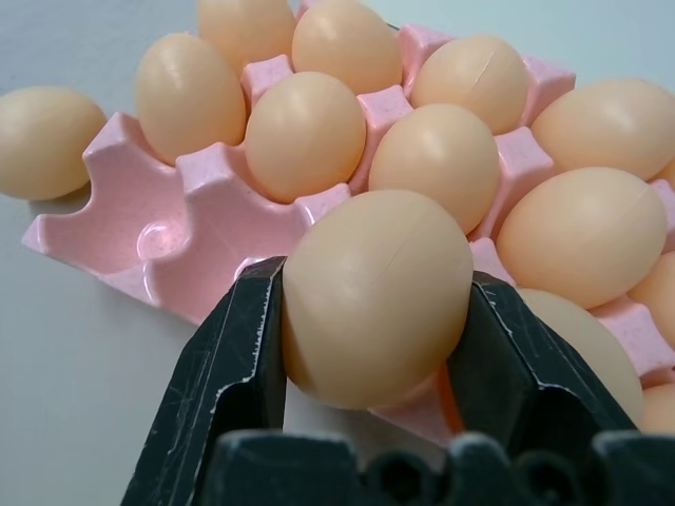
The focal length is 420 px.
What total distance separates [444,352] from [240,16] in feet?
0.465

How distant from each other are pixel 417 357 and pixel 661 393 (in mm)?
75

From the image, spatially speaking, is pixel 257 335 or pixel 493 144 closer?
pixel 257 335

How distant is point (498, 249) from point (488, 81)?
2.17 inches

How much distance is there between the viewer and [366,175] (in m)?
0.135

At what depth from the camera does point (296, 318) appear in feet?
0.245

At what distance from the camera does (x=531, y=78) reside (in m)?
0.146

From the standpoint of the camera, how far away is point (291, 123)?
0.126m

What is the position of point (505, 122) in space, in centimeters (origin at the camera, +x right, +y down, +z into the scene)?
(5.8, -4.3, 13.9)

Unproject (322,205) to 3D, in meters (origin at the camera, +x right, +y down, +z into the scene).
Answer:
(-0.003, -0.014, 0.125)

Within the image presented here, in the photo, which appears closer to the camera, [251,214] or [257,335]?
[257,335]

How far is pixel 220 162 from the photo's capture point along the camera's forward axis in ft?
0.437

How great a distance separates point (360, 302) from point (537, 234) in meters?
0.071

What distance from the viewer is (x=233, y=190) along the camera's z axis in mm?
132

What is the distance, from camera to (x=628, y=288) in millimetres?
115

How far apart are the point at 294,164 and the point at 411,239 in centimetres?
6.3

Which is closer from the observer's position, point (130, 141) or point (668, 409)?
point (668, 409)

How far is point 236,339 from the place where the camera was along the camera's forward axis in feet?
0.211

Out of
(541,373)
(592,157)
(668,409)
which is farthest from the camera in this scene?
(592,157)

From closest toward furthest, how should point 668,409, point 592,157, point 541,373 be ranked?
point 541,373
point 668,409
point 592,157

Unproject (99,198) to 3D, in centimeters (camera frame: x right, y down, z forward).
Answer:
(-8.0, -1.8, 14.3)

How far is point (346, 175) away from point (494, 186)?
0.045m

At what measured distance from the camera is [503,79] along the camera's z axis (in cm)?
13.7
